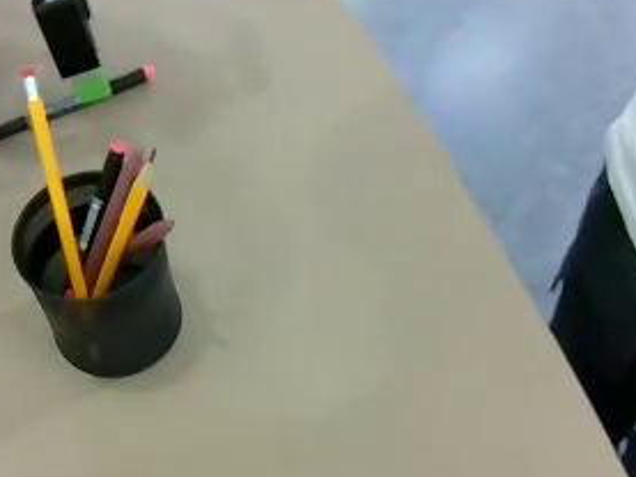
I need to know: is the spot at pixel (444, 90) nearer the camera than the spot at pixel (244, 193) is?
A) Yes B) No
B
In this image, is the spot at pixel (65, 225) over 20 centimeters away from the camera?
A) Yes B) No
A
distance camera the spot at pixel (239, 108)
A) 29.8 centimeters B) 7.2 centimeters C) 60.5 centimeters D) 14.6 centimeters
C
